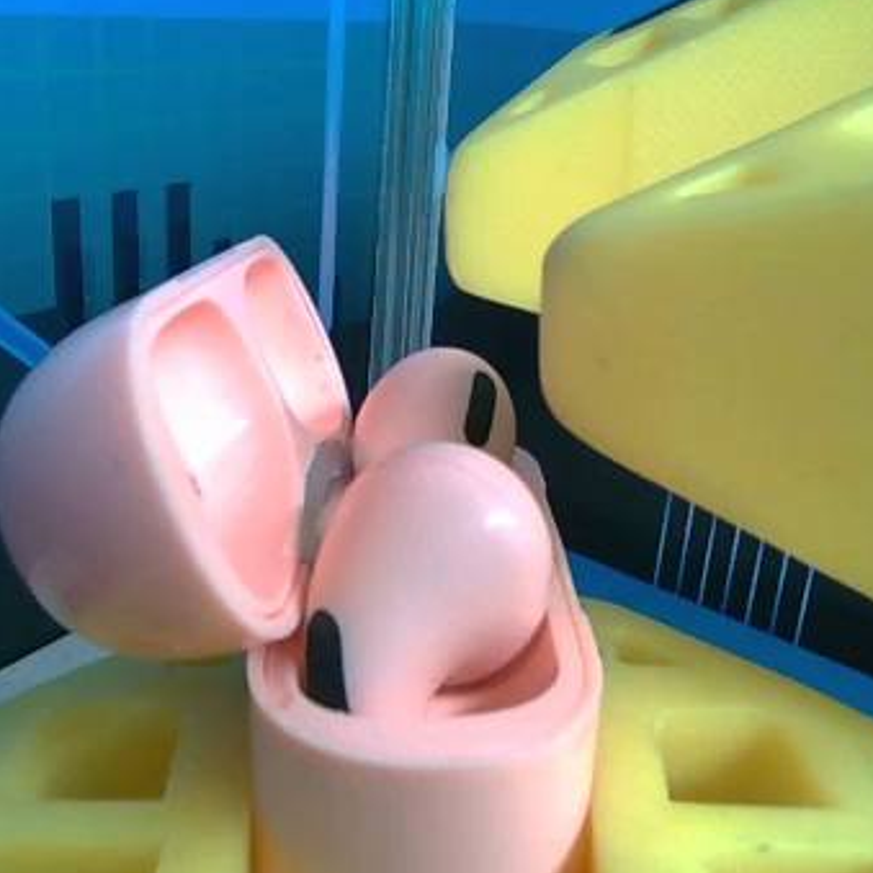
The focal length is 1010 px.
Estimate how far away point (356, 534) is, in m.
0.063
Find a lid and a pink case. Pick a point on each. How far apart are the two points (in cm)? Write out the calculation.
Lid: at (163, 477), depth ~ 6.1 cm
Pink case: at (413, 786), depth ~ 5.2 cm
Gap across the image ~ 2.1 cm
Depth gap = 6.1 - 5.2 = 0.9 cm
Distance = sqrt(gap across the image**2 + depth gap**2) = sqrt(2.1**2 + 0.9**2) = 2.3 cm
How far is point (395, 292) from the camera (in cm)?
85.2
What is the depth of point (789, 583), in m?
0.716
